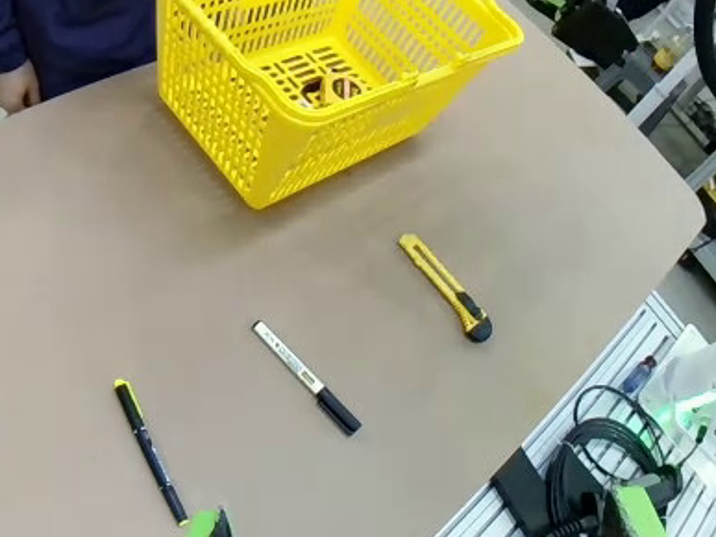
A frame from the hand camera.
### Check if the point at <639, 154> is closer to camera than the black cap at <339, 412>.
No

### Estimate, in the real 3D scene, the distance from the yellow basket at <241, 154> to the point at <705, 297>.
93.1 inches

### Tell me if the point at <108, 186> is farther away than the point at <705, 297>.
No

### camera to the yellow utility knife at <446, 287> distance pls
28.5 inches

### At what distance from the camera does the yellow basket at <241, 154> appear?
24.8 inches

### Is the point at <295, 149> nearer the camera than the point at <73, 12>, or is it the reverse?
The point at <295, 149>

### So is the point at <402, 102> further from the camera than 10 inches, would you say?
Yes

